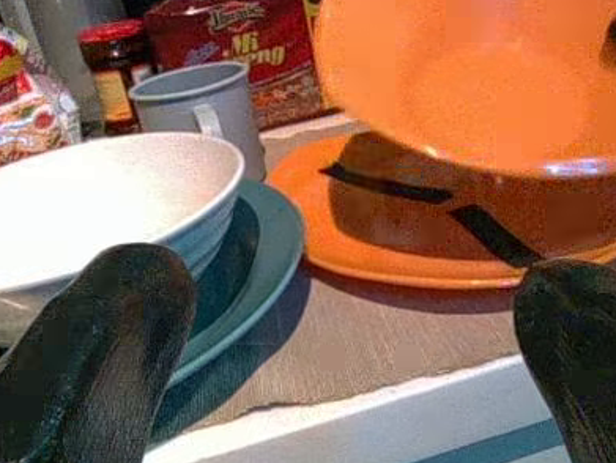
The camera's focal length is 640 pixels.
am i right that the spot at pixel (612,402) is further from camera than the spot at pixel (323,203)
Answer yes or no.
no
farther from camera: the spot at pixel (311,296) or the spot at pixel (115,320)?
spot at pixel (311,296)
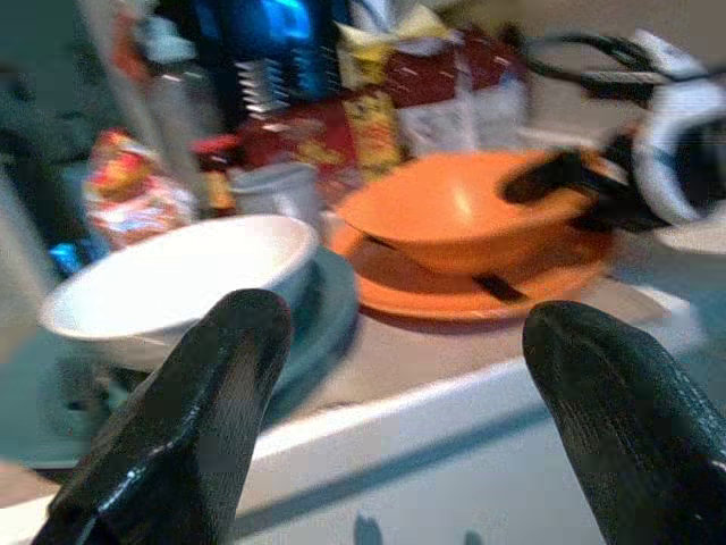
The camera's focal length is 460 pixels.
am i right that the spot at pixel (638,160) is further from camera than the spot at pixel (492,250)
Answer yes or no.
no
farther from camera: the spot at pixel (16,426) or the spot at pixel (682,386)?
spot at pixel (16,426)
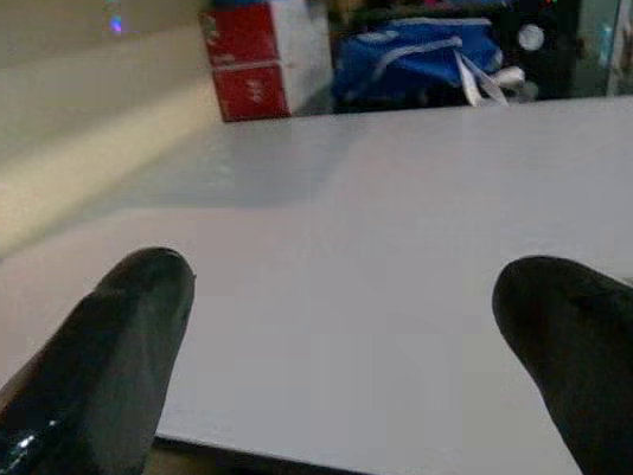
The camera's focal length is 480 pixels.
am i right that the spot at pixel (615,300) is further from camera than the spot at pixel (181,102)
Answer yes or no.
no
farther from camera: the spot at pixel (263,101) or the spot at pixel (561,293)?
spot at pixel (263,101)
